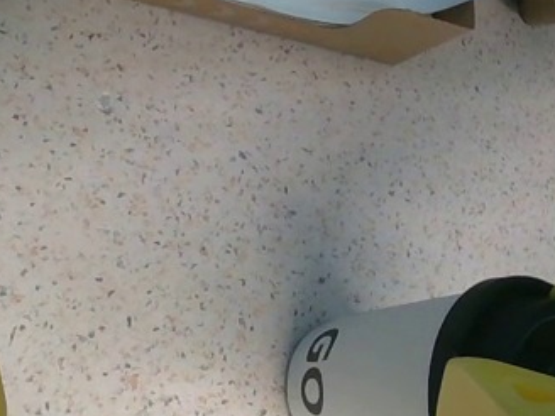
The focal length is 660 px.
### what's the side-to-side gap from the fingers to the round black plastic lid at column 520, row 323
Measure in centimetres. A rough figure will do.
Right 10 centimetres

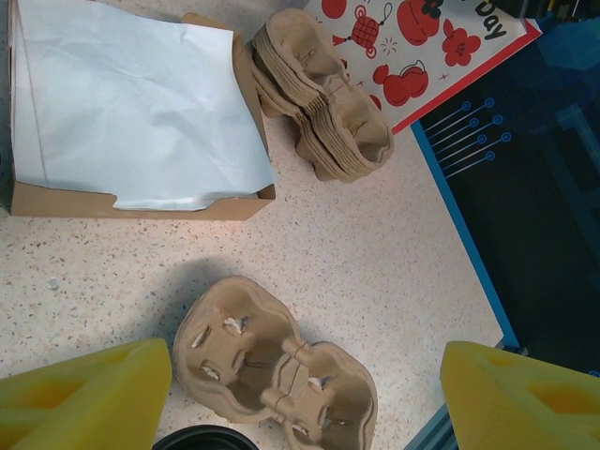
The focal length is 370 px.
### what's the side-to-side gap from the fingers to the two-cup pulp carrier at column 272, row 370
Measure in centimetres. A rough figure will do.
Left 3 centimetres

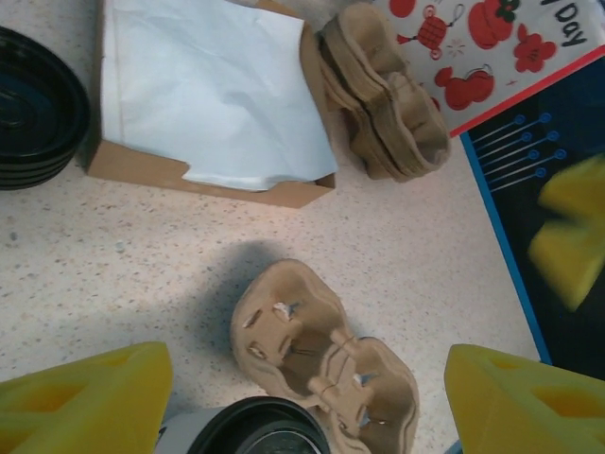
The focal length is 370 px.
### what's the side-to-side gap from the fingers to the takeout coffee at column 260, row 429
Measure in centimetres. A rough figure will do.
Left 2 centimetres

